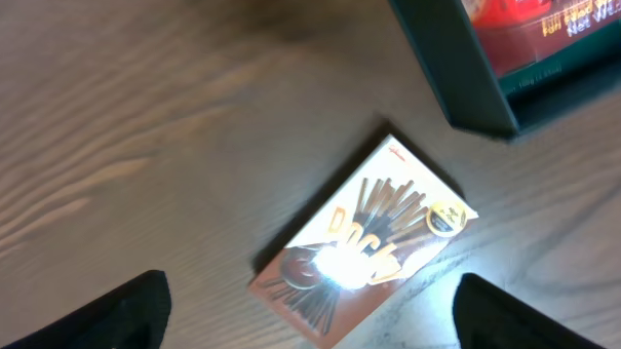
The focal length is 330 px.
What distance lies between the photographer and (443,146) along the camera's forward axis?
0.741 feet

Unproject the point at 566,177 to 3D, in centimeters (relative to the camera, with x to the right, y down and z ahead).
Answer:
(17.2, 0.2, 22.2)

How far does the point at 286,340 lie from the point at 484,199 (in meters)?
0.187

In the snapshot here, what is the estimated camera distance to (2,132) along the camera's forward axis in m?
0.256

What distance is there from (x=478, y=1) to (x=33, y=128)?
308 mm

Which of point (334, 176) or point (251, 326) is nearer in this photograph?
point (334, 176)

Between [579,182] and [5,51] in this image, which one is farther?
[5,51]

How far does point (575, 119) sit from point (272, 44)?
0.670ft

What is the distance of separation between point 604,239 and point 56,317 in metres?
0.436

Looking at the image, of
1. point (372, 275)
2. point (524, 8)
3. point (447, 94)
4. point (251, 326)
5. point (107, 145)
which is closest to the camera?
point (524, 8)

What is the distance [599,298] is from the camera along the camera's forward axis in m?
0.237

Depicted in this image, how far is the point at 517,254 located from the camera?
0.776 feet

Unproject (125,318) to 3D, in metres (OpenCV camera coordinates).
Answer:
(-0.041, 0.032, 0.074)

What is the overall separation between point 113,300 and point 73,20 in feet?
0.803

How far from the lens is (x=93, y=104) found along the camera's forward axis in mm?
244

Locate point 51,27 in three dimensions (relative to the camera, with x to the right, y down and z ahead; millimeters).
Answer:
(-186, -106, 235)

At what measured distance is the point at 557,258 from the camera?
0.768 feet

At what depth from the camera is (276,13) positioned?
0.716ft

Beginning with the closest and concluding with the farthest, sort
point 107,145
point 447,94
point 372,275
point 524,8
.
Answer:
point 524,8 → point 447,94 → point 372,275 → point 107,145

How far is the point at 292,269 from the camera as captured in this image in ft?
0.757

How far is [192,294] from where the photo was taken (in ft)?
0.885

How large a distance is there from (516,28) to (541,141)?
119 millimetres

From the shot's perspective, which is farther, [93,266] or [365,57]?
[93,266]
